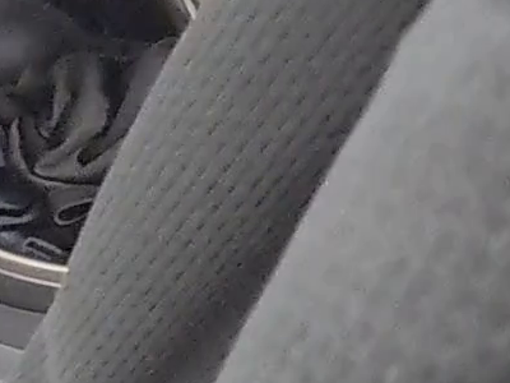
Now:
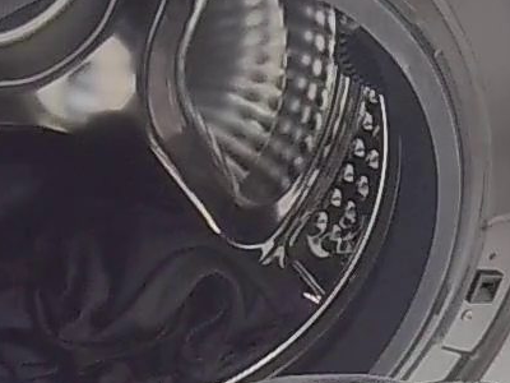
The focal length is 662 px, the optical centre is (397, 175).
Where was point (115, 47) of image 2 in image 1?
out of view
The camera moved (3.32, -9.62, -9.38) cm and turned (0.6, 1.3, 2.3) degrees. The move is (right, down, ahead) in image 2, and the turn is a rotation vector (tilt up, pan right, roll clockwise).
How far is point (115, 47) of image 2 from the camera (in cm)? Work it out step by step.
Same point in image 1: out of view, so can't triangulate
Depth ≈ 48.9 cm
